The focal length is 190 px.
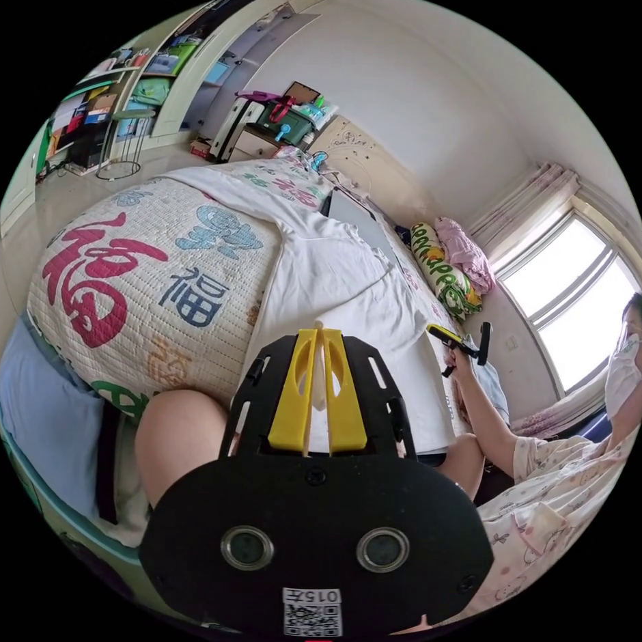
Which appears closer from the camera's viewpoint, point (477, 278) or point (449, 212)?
point (477, 278)

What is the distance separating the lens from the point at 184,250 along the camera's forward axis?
1.243 ft

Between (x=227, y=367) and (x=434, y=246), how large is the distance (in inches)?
113.12

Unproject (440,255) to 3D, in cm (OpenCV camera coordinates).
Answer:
(156.1, -87.3, 215.1)

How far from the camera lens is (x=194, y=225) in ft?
1.425

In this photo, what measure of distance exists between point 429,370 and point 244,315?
0.770 m

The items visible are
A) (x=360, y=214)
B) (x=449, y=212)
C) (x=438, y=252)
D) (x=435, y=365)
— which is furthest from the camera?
(x=449, y=212)

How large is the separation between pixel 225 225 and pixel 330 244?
1.457 ft

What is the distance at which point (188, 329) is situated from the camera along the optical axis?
299 millimetres

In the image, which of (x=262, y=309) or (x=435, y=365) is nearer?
(x=262, y=309)

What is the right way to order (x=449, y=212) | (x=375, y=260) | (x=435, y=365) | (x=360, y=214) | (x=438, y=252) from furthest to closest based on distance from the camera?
(x=449, y=212)
(x=438, y=252)
(x=360, y=214)
(x=375, y=260)
(x=435, y=365)

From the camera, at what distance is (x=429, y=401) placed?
62.5cm

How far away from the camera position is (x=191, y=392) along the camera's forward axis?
0.913ft

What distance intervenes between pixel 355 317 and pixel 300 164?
7.132 ft

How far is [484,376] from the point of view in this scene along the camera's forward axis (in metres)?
0.985

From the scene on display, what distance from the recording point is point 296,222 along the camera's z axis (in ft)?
2.483

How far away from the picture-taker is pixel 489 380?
980 mm

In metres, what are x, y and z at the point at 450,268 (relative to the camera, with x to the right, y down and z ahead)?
(1.561, -0.648, 1.960)

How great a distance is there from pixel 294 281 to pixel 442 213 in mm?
3739

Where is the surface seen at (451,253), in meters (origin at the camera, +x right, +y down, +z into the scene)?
(1.647, -0.872, 2.019)

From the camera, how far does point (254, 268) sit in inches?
19.52

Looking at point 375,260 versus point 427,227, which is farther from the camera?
point 427,227

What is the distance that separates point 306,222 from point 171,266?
654 millimetres
